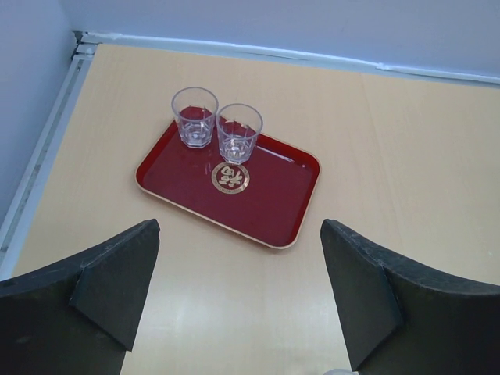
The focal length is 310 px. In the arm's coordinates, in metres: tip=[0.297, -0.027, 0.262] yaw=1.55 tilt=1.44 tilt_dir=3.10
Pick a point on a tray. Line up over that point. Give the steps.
Tray: at (258, 198)
Spot straight below the gripper: (222, 315)
Gap right in the picture ≈ 0.044 m
Gap up in the picture ≈ 0.156 m
Picture right, in the arm's axes = (cos(yaw), sin(yaw)) = (cos(1.55), sin(1.55)) = (0.021, 1.000)
Picture up, in the arm's axes = (-sin(yaw), cos(yaw)) = (-1.000, 0.021)
Move = gap right × picture right + gap up × picture up = 0.044 × (0.021, 1.000) + 0.156 × (-1.000, 0.021) = (-0.155, 0.047) m
Target = tip + move = (0.297, -0.027) + (-0.155, 0.047) = (0.142, 0.020) m
Length of the move = √((-0.155)² + 0.047²) = 0.162 m
Already lined up (within 0.02 m)? 0.162 ≥ 0.02, so no
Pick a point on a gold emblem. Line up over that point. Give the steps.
Gold emblem: at (230, 177)
Spot straight below the gripper: (222, 315)
Gap right in the picture ≈ 0.002 m
Gap up in the picture ≈ 0.189 m
Picture right, in the arm's axes = (cos(yaw), sin(yaw)) = (cos(1.55), sin(1.55)) = (0.021, 1.000)
Picture up, in the arm's axes = (-sin(yaw), cos(yaw)) = (-1.000, 0.021)
Move = gap right × picture right + gap up × picture up = 0.002 × (0.021, 1.000) + 0.189 × (-1.000, 0.021) = (-0.189, 0.006) m
Target = tip + move = (0.297, -0.027) + (-0.189, 0.006) = (0.108, -0.021) m
Length of the move = √((-0.189)² + 0.006²) = 0.189 m
Already lined up (within 0.02 m)? 0.189 ≥ 0.02, so no
